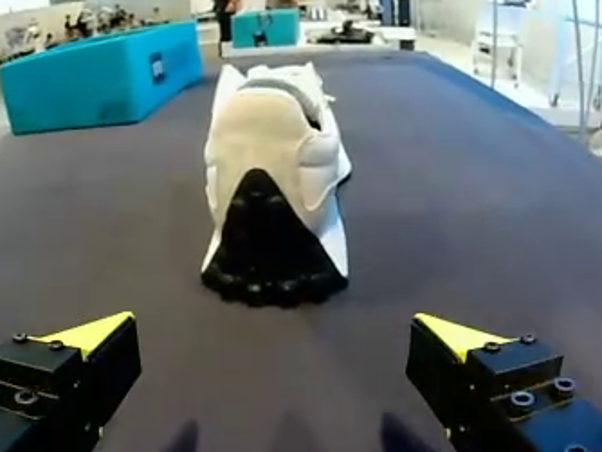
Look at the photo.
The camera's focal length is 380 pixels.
Q1. Which is nearer to the camera, would you say: the surface at (x=383, y=24) or the surface at (x=534, y=207)?
1) the surface at (x=534, y=207) 2) the surface at (x=383, y=24)
A1. 1) the surface at (x=534, y=207)

Q2. Tell which is farther away: the surface at (x=20, y=258) or the surface at (x=404, y=422).
1) the surface at (x=404, y=422) 2) the surface at (x=20, y=258)
A2. 2) the surface at (x=20, y=258)

Q3. checking depth order, the surface at (x=424, y=202) or the surface at (x=132, y=258) nearer the camera?
1) the surface at (x=424, y=202) 2) the surface at (x=132, y=258)
A3. 2) the surface at (x=132, y=258)

Q4. what is distance of the surface at (x=332, y=348) to the camera
1) 19.6 cm 2) 7.4 cm 3) 4.5 cm 4) 12.0 cm
A4. 1) 19.6 cm

Q5. What's the length of the vector from the surface at (x=332, y=348) to the surface at (x=424, y=202)?
1) 2.7 cm 2) 9.2 cm 3) 5.0 cm 4) 16.9 cm
A5. 4) 16.9 cm

Q6. The surface at (x=383, y=24) to the surface at (x=132, y=258), how far?
1) 542.8 cm 2) 201.3 cm 3) 330.6 cm
A6. 1) 542.8 cm

